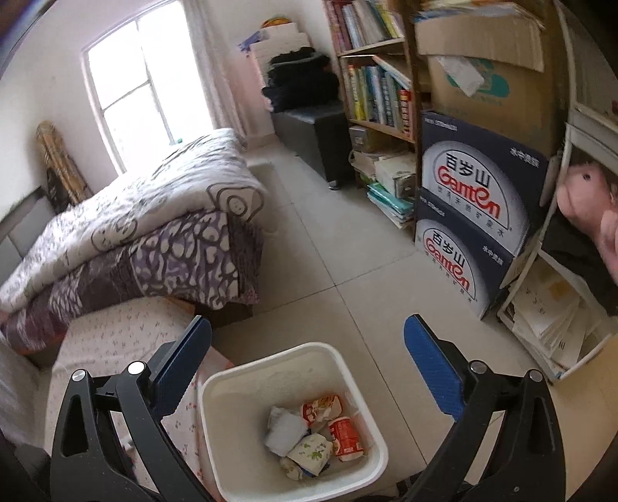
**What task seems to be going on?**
The gripper seems to be collecting or sorting discarded items in a white tub.

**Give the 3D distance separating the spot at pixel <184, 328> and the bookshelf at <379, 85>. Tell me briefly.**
Between the spot at pixel <184, 328> and the bookshelf at <379, 85>, the distance is 37.5 inches.

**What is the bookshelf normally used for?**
Storing books

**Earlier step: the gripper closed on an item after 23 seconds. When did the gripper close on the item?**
It closed on the item after 23 seconds.

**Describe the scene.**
A bedroom with a tiled floor has a bed with patterned bedding beside a bright window. Shelves of books and stacked boxes stand on the right. In front, an open two-fingered gripper is above a white tub holding a red can and some crumpled items.

